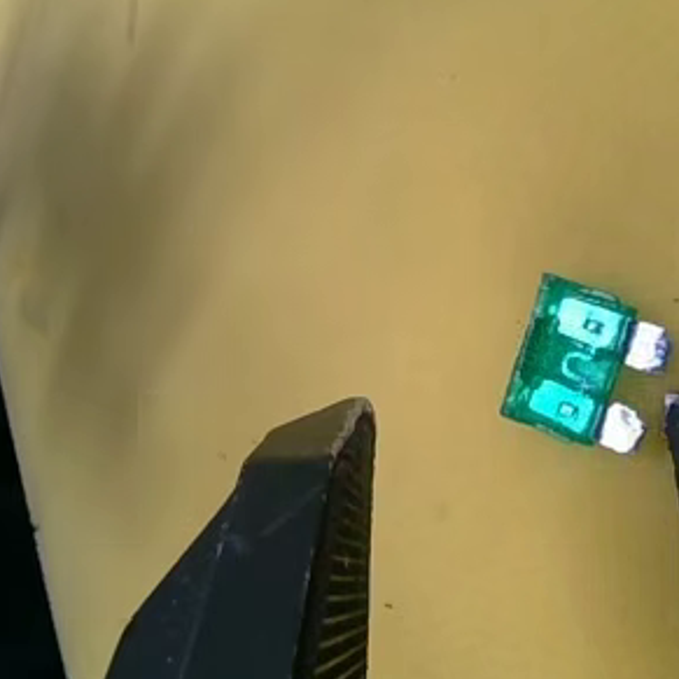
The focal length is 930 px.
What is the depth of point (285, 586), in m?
0.065
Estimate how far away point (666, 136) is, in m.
0.112
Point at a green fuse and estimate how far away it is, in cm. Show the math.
Location: (572, 365)
Edges: (567, 437), (612, 297)
Apparent size = sqrt((612 - 567)**2 + (437 - 297)**2) = 147 px
True size ~ 1.8 cm
Depth = focal length * true size / apparent size = 930 * 1.8 / 147 = 11.4 cm
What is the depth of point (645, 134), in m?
0.115
